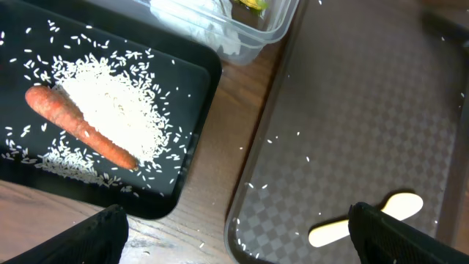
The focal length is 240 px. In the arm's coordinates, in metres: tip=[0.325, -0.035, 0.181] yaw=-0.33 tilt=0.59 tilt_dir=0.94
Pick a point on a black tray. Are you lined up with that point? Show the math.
Black tray: pixel (185, 62)
Spot straight below the gripper: (204, 177)
Error right in the image ≈ -0.027 m
Error up in the image ≈ 0.137 m
Image right, in the arm's axes = (cos(yaw), sin(yaw)) = (cos(-0.33), sin(-0.33)) = (0.946, -0.324)
Image up, in the arm's axes = (-sin(yaw), cos(yaw)) = (0.324, 0.946)
Move = error right · image right + error up · image up = -0.027 · (0.946, -0.324) + 0.137 · (0.324, 0.946) = (0.019, 0.138) m
Target = tip + move = (0.325, -0.035) + (0.019, 0.138) = (0.344, 0.103) m
Distance to move = √(0.019² + 0.138²) = 0.139 m
Lined up (within 0.02 m)? 0.139 ≥ 0.02, so no
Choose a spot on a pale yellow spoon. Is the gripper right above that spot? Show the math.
Pale yellow spoon: pixel (404, 204)
Spot straight below the gripper: (204, 177)
Error right in the image ≈ 0.262 m
Error up in the image ≈ -0.037 m
Image right, in the arm's axes = (cos(yaw), sin(yaw)) = (cos(-0.33), sin(-0.33)) = (0.946, -0.324)
Image up, in the arm's axes = (-sin(yaw), cos(yaw)) = (0.324, 0.946)
Move = error right · image right + error up · image up = 0.262 · (0.946, -0.324) + (-0.037) · (0.324, 0.946) = (0.236, -0.120) m
Target = tip + move = (0.325, -0.035) + (0.236, -0.120) = (0.561, -0.155) m
Distance to move = √(0.236² + (-0.120)²) = 0.265 m
Lined up (within 0.02 m)? 0.265 ≥ 0.02, so no
